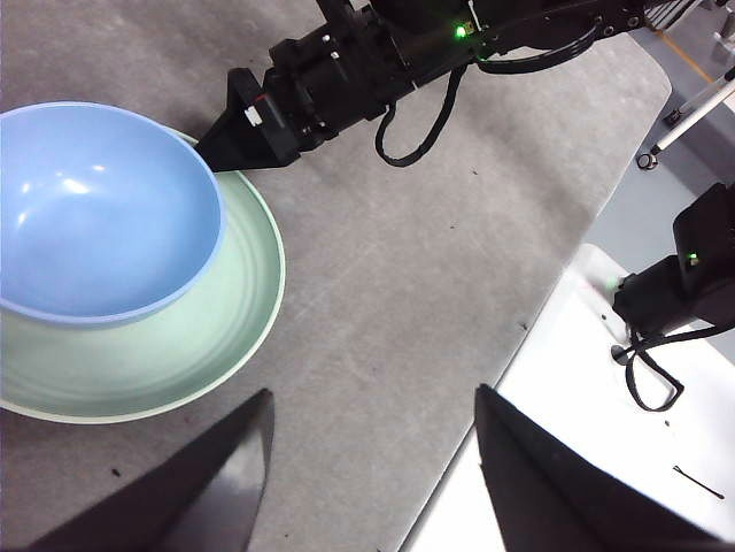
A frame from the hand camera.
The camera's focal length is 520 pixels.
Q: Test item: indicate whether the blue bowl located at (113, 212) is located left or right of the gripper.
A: Left
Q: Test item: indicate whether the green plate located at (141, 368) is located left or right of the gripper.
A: Left
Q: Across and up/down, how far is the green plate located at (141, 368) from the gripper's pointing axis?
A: Left by 13.2cm and down by 8.0cm
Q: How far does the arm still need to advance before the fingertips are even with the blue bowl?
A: 19.5cm
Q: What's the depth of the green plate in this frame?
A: 29.4cm
